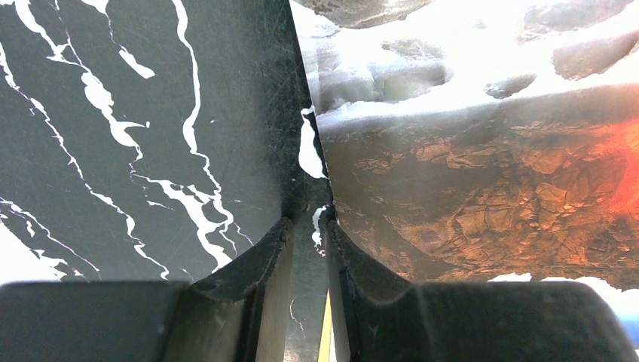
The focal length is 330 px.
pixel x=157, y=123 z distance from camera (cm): 11.5
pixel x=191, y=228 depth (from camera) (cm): 15.3
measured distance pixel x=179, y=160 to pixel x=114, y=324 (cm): 10.4
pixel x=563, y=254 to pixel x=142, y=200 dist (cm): 19.5
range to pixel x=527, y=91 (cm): 10.2
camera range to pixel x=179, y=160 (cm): 12.6
